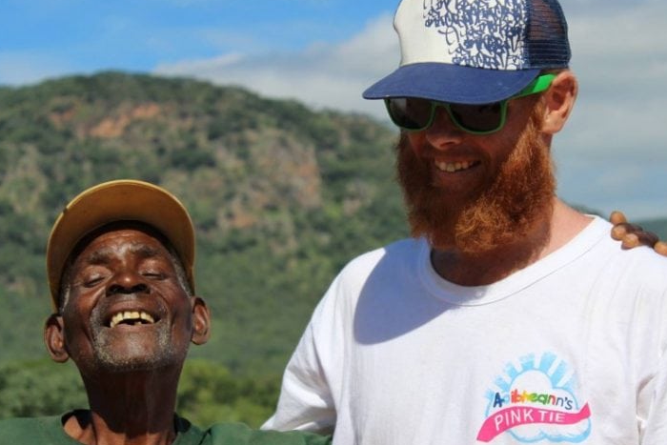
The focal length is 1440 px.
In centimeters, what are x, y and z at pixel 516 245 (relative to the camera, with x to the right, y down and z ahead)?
(40, 5, 312)

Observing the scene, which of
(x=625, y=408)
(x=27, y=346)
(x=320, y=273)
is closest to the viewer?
(x=625, y=408)

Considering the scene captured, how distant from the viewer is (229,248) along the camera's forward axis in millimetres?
79630

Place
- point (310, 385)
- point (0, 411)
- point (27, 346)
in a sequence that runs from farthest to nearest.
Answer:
point (27, 346)
point (0, 411)
point (310, 385)

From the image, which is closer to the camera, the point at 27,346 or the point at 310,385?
the point at 310,385

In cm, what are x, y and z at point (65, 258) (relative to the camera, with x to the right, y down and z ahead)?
(-62, 8, 332)

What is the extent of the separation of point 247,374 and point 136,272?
33.7m

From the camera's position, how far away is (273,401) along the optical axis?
28143 mm

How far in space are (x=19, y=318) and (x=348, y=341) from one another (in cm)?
6659

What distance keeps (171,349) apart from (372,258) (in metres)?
0.55

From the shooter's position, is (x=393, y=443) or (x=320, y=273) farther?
(x=320, y=273)

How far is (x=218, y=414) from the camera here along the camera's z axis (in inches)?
1005

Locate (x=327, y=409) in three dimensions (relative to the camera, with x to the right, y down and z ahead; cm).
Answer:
(-1, 45, 346)

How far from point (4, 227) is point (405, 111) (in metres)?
76.2

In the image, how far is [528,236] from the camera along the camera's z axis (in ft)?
10.2

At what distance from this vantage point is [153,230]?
3365 millimetres

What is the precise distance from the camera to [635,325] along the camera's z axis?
2.88 meters

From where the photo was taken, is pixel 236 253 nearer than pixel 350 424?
No

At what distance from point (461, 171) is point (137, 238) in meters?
0.76

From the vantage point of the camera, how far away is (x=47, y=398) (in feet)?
75.5

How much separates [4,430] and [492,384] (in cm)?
105

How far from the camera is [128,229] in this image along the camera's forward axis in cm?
333

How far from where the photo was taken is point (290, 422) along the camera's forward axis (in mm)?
3485
